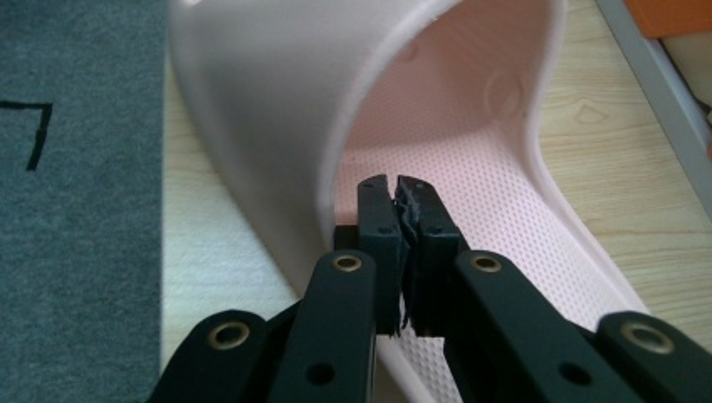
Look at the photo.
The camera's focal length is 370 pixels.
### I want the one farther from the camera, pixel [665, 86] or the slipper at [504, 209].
pixel [665, 86]

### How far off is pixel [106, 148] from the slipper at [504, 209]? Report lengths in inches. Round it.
35 inches

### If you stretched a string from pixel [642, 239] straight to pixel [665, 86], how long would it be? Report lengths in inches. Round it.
3 inches

